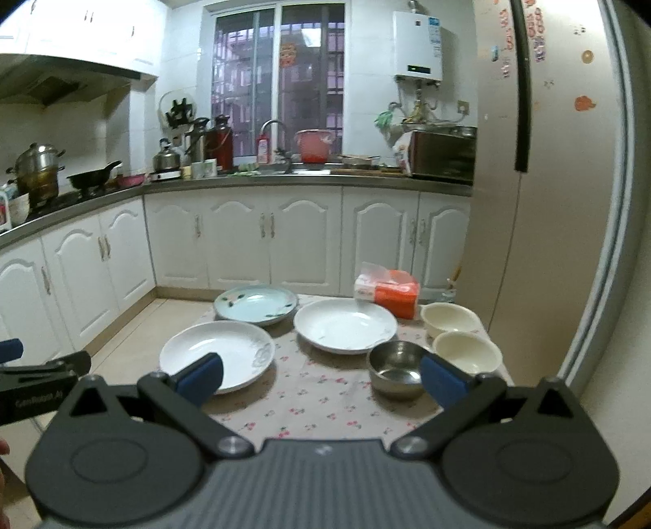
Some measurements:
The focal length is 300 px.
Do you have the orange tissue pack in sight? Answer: Yes.
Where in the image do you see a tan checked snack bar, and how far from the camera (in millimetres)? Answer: Tan checked snack bar not found.
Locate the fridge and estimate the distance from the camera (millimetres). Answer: (549, 204), 539 mm
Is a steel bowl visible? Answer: Yes.
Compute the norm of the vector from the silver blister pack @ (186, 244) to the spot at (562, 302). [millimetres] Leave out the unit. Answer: Not in this picture.
